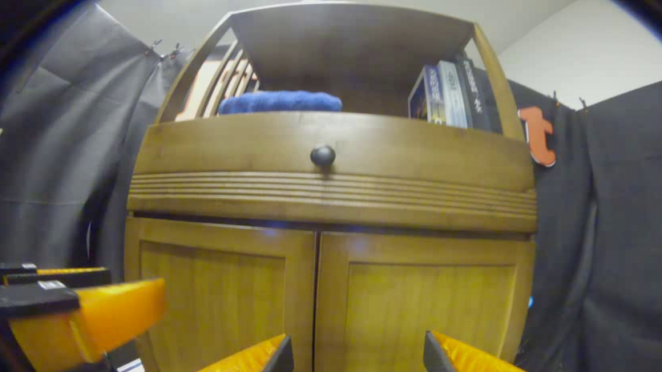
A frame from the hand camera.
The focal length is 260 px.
What's the depth of point (453, 191) in this frame in mm?
around 250mm
From this vantage point, how far off is point (289, 255) in mm?
around 235mm
Which one is farther, camera-wise: point (421, 74) or point (471, 256)?
point (421, 74)
